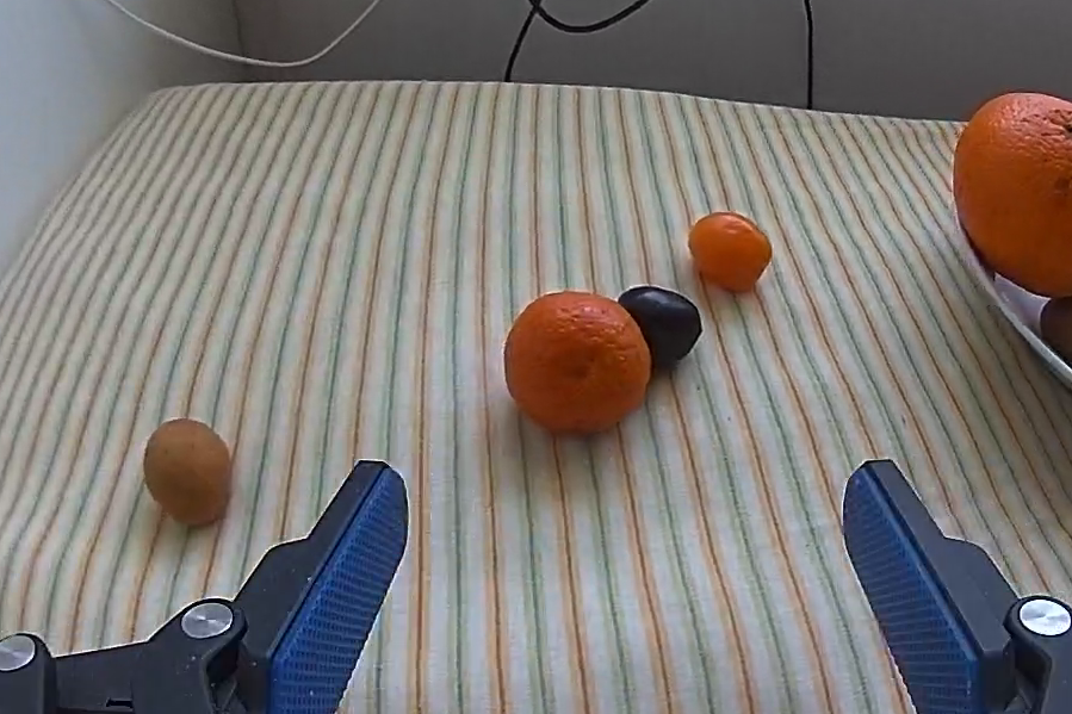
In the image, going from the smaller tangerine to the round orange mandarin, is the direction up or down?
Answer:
Down
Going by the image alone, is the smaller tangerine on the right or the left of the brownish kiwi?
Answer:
Right
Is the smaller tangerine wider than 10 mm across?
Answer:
Yes
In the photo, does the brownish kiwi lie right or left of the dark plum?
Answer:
Left
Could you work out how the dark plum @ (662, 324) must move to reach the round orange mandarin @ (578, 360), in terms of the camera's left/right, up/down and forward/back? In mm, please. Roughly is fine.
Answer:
23 mm left, 7 mm down, 28 mm back
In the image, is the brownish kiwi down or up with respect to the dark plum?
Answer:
Down
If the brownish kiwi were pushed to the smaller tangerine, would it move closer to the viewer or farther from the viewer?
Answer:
Farther
